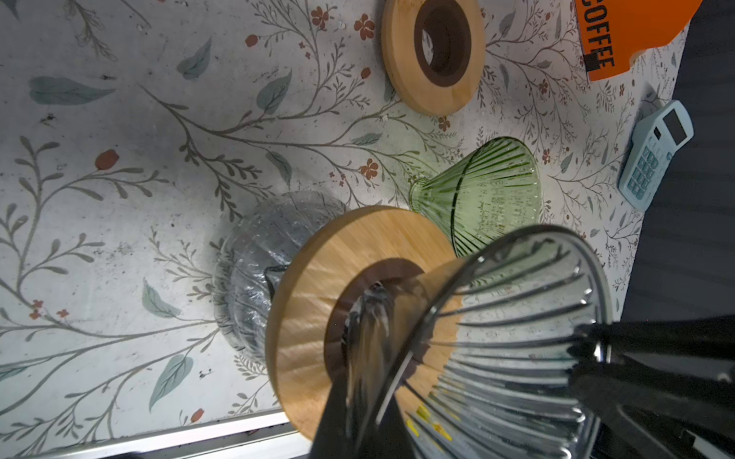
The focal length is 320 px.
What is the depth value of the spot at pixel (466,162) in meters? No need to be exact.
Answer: 0.20
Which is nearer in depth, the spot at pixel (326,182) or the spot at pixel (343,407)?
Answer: spot at pixel (343,407)
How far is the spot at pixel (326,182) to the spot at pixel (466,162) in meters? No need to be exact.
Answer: 0.10
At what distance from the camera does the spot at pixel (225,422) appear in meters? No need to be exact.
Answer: 0.23
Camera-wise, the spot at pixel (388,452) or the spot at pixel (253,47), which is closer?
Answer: spot at pixel (388,452)
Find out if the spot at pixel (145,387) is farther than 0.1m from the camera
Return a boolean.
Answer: true
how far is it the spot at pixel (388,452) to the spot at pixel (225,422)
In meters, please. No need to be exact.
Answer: 0.20
